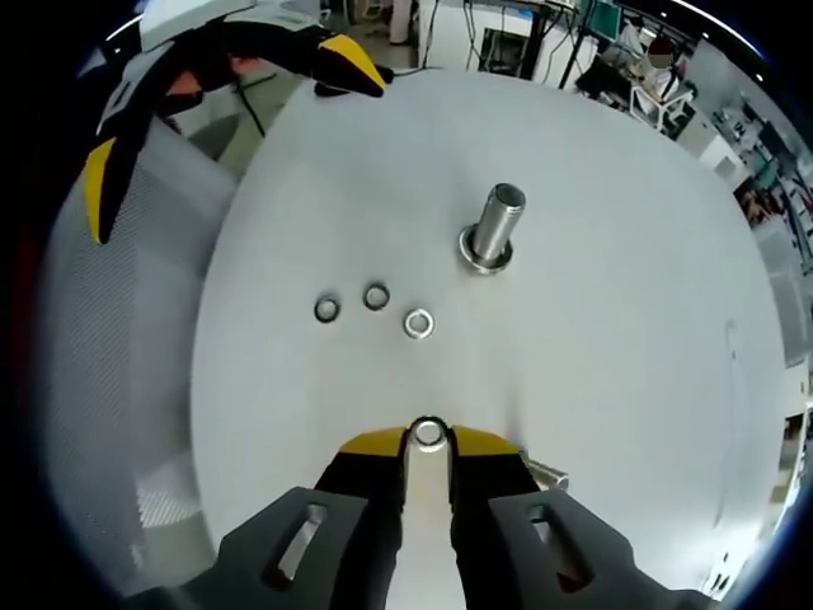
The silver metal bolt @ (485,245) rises 7 cm from the table.
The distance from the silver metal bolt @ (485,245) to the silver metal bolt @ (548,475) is 13 cm.
